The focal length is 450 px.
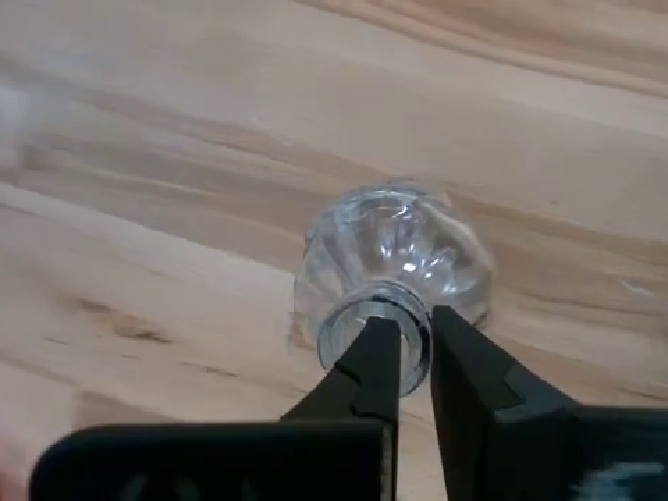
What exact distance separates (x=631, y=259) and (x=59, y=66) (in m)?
0.249

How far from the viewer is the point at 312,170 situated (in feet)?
0.607

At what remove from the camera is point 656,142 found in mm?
150

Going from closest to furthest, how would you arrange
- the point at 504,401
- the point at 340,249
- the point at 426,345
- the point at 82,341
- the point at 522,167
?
the point at 504,401 < the point at 426,345 < the point at 340,249 < the point at 522,167 < the point at 82,341

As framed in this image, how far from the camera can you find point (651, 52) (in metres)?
0.145

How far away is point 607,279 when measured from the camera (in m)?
0.162

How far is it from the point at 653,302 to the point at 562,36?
10.3 cm

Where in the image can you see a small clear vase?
(395, 265)

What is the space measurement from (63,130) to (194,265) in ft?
0.278

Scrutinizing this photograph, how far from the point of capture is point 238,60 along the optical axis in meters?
0.185

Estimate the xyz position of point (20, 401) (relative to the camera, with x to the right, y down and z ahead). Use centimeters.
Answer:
(-16.6, 8.0, 25.2)

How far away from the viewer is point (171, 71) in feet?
0.634

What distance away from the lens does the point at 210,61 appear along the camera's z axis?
0.616 ft

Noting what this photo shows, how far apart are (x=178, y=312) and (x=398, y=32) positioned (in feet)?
0.502

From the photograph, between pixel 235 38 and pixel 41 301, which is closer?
pixel 235 38

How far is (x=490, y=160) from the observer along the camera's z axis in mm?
166

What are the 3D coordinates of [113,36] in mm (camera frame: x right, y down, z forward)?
(-92, -90, 197)

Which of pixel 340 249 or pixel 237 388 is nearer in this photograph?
pixel 340 249
